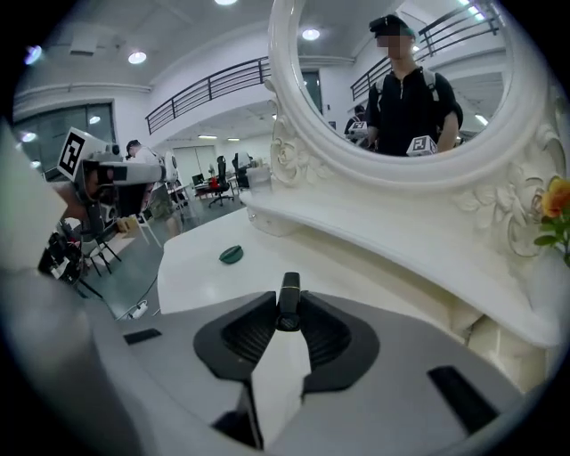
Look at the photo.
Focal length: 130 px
(1) The point at (x=362, y=178) is how far from the camera in cm?
Solution: 22.3
(2) Pick the nearer of the point at (x=321, y=167) and the point at (x=220, y=193).
Solution: point at (x=321, y=167)
(3) When you look at this picture and think about how far things are from the camera, which would you say is nearer, the point at (x=256, y=108) or the point at (x=295, y=173)?
Solution: point at (x=295, y=173)
(4) From the viewpoint of this shot, is the point at (x=372, y=248) under 10 centimeters away?
Solution: no
